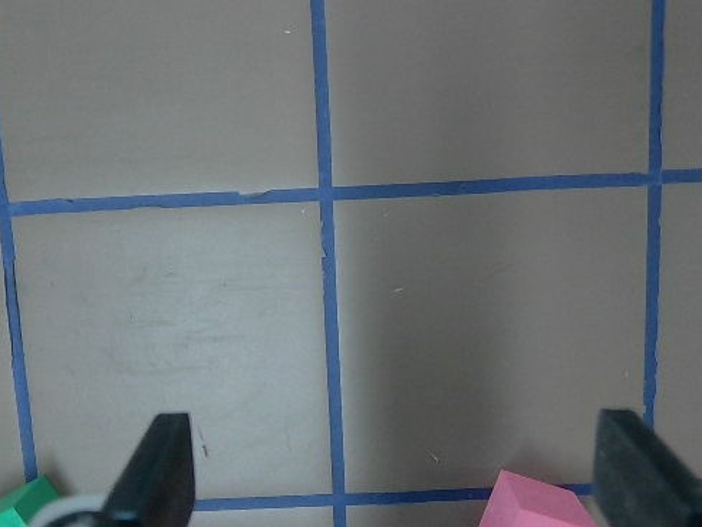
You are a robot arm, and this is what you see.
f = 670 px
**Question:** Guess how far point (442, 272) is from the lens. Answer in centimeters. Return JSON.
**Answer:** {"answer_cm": 49.5}

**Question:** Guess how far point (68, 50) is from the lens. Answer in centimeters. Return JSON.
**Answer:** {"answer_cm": 47.2}

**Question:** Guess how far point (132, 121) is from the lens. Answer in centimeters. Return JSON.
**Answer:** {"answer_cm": 47.9}

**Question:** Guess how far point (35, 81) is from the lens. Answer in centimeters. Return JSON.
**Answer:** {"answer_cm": 47.5}

